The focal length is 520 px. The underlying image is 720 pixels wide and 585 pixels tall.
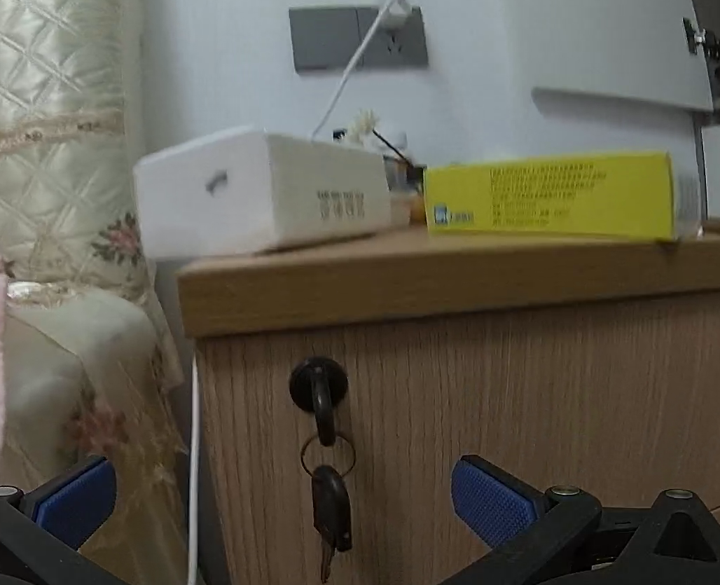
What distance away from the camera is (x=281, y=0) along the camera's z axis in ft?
1.913

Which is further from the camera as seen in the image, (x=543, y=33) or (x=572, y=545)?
(x=543, y=33)

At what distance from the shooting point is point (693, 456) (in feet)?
0.804

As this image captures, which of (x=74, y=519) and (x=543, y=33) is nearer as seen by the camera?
(x=74, y=519)

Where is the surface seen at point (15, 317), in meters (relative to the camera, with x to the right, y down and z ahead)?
(-0.206, 0.012, 0.265)

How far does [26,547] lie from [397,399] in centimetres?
16.0

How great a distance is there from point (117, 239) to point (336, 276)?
0.373 meters

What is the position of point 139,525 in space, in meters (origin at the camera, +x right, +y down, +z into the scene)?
(-0.141, 0.151, 0.294)

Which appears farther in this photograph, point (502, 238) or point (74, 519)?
point (502, 238)

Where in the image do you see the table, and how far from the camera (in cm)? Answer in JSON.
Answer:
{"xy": [491, 274], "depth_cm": 19.7}

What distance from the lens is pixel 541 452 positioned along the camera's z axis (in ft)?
0.735

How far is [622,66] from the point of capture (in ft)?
2.112

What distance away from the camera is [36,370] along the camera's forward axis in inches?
9.33

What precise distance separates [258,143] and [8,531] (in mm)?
184

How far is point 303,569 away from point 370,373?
0.097 metres

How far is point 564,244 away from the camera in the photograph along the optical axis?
0.202 m

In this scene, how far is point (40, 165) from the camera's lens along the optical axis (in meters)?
0.438

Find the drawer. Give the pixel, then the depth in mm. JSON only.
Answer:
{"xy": [528, 421], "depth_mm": 220}

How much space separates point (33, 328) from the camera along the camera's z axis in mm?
270
